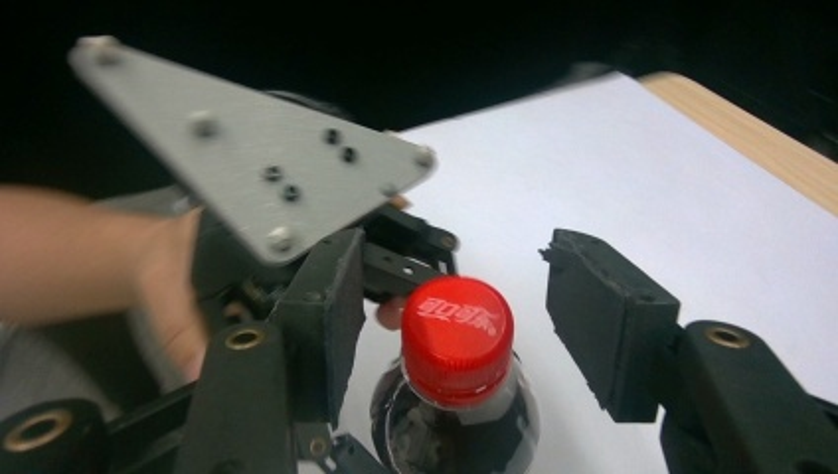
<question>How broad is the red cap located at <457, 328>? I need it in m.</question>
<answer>0.022 m</answer>
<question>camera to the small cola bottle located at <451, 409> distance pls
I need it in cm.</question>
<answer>10.1 cm</answer>
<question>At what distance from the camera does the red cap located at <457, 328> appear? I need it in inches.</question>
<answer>3.5 in</answer>
